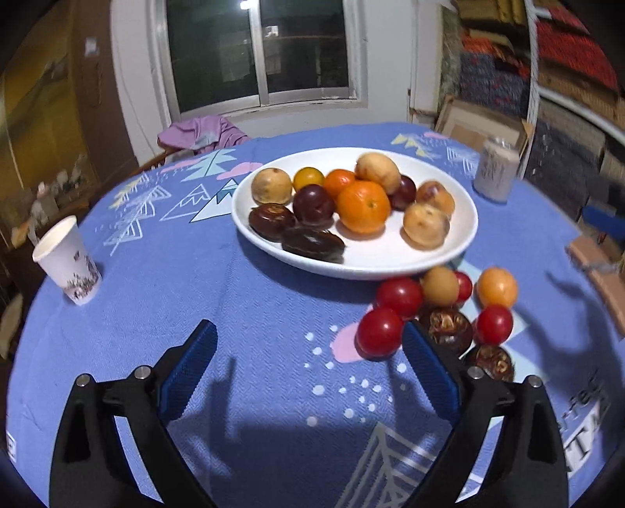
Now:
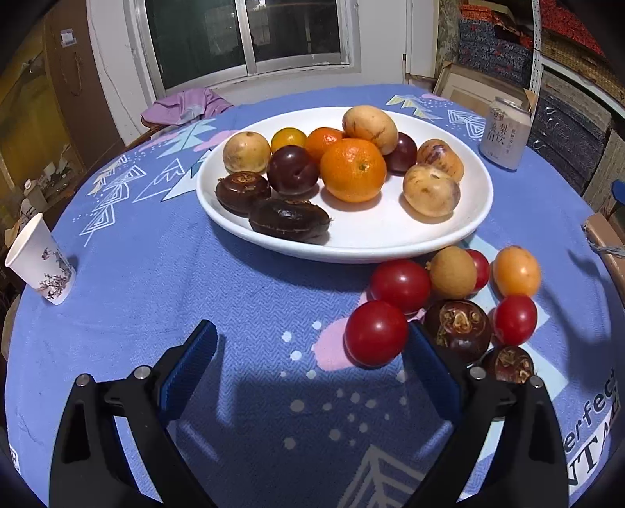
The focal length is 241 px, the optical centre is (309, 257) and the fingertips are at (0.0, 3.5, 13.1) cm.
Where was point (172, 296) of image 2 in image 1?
[208, 303]
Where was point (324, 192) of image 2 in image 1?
[338, 224]
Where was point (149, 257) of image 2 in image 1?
[181, 270]
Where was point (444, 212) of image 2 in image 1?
[435, 241]
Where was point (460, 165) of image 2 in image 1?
[452, 202]
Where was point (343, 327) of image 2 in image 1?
[355, 329]
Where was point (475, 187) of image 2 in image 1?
[463, 220]
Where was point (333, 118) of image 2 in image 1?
[345, 158]
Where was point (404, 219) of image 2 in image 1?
[403, 246]
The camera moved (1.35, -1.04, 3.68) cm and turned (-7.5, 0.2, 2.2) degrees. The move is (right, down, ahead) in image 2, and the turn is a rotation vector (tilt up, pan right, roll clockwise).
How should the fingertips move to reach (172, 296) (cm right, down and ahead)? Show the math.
In image 1: (208, 303)
Lens distortion: too large to triangulate
Depth ≈ 14.7 cm
Right of the camera ≈ -9.5 cm
Down from the camera ≈ 2.7 cm
Offset = (right, down, depth) − fingertips = (-9.5, 2.7, 14.7) − (0.0, 3.5, 13.1) = (-9.5, -0.8, 1.6) cm
Between the fingers? no
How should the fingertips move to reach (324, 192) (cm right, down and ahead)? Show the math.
In image 1: (338, 224)
Lens distortion: small
Corrected for the turn = (338, 224) rotated by (7.5, -0.2, -2.2) degrees = (336, 190)
Parallax in x = 336 − 324 = 12 px
Pixels from centre = 336 − 309 = 27 px
Depth = (focal length × move right − pixels from centre × move ahead) / parallax = (241 × 1.35 − 27 × 3.68) / 12 = (325.35 − 99.36) / 12 = 225.99 / 12 = 18.8 cm
Right of the camera = (x − centre x) × depth / focal length = (324 − 309) × 18.8 / 241 = 1.2 cm
Down from the camera = (y − centre y) × depth / focal length = (192 − 257) × 18.8 / 241 = -5.1 cm
Offset = (right, down, depth) − fingertips = (1.2, -5.1, 18.8) − (0.0, 3.5, 13.1) = (1.2, -8.6, 5.7) cm
Between the fingers? no
